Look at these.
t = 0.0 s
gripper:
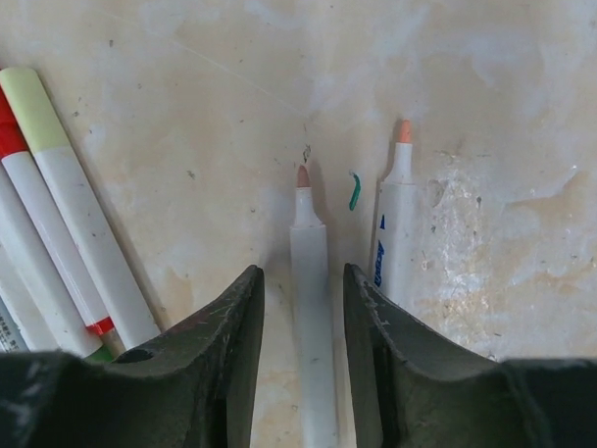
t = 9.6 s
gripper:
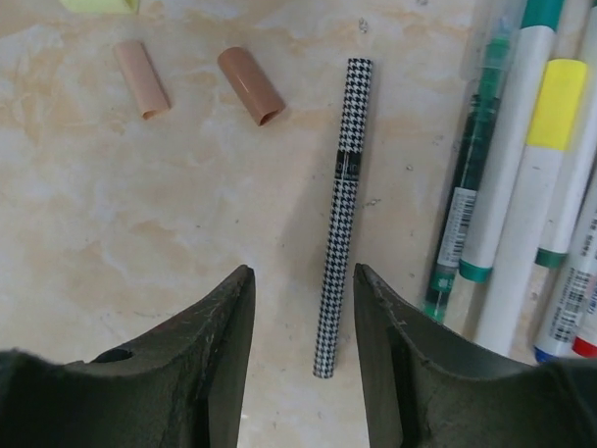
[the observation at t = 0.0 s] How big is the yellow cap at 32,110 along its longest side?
3.0 cm
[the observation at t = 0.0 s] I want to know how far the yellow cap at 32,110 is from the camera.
14.7 cm
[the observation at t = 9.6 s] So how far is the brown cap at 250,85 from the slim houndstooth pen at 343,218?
6.3 cm
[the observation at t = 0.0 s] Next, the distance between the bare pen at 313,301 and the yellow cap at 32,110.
11.9 cm
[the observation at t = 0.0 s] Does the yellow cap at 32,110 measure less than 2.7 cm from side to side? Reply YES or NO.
YES
